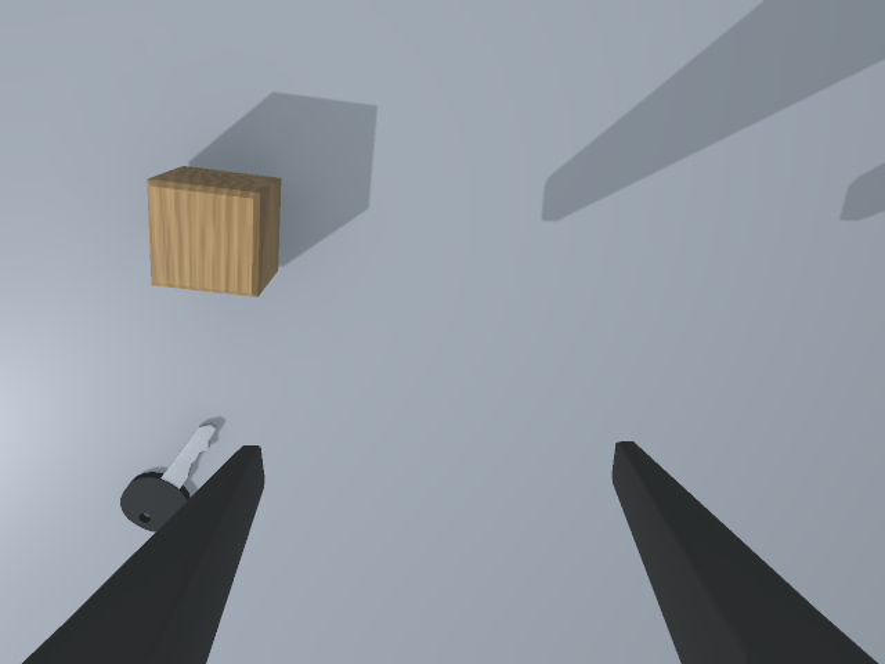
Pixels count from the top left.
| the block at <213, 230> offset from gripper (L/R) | left 5.6 centimetres |
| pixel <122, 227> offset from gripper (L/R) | left 9.1 centimetres |
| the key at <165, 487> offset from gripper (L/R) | left 9.2 centimetres |
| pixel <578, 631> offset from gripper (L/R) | right 5.5 centimetres |
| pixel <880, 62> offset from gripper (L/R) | right 12.2 centimetres |
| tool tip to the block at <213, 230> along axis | 3.8 centimetres |
